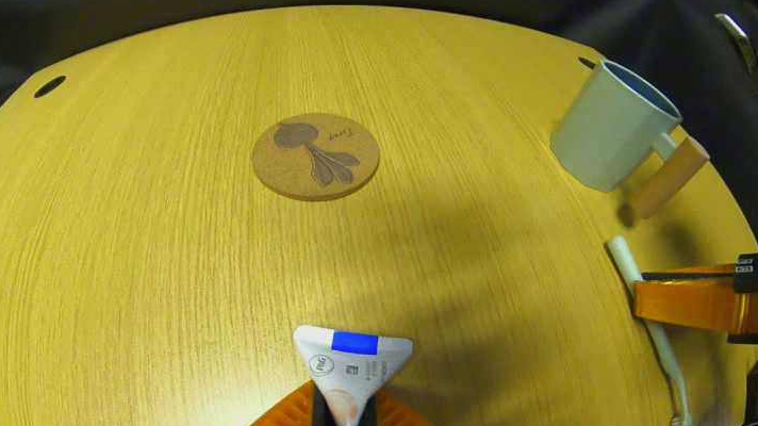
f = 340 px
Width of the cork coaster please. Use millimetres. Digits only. 82
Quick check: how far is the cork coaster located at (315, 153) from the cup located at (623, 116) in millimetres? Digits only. 210
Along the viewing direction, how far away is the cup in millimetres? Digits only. 150
